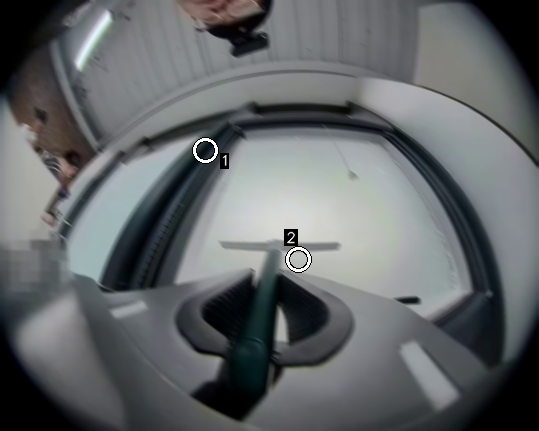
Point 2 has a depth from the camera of 24.1 cm.
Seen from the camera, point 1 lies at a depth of 38.6 cm.
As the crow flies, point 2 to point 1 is 43.7 cm.
